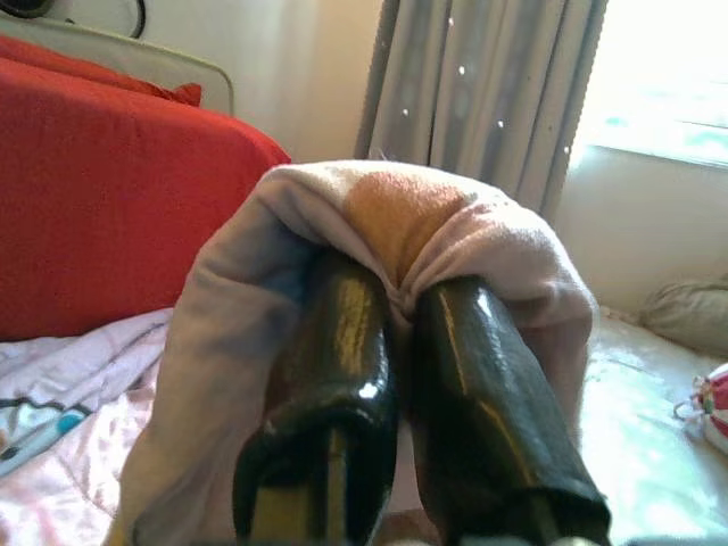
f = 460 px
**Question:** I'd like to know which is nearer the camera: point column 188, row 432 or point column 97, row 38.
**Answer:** point column 188, row 432

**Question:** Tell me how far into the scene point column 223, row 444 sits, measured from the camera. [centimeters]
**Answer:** 9.4 centimeters

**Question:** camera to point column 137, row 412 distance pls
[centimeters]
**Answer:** 62.0 centimeters

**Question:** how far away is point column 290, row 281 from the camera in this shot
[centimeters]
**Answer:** 9.3 centimeters

